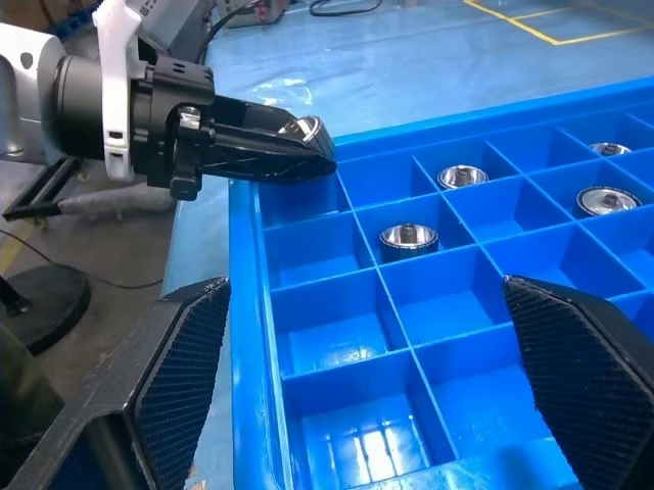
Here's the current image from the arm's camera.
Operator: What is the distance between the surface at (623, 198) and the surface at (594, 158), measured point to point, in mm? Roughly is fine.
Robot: 32
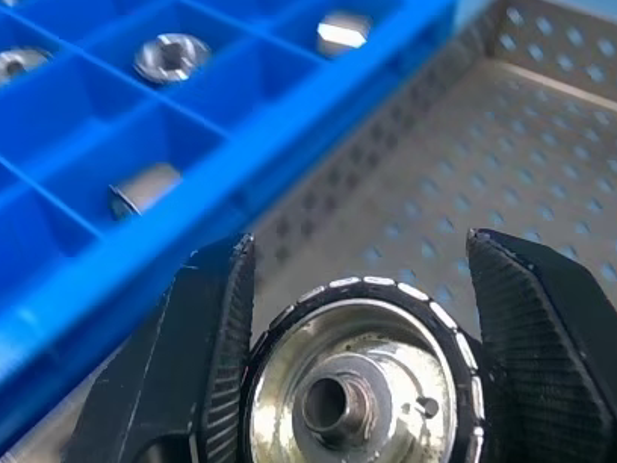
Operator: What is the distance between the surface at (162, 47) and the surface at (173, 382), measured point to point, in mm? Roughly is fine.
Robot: 238
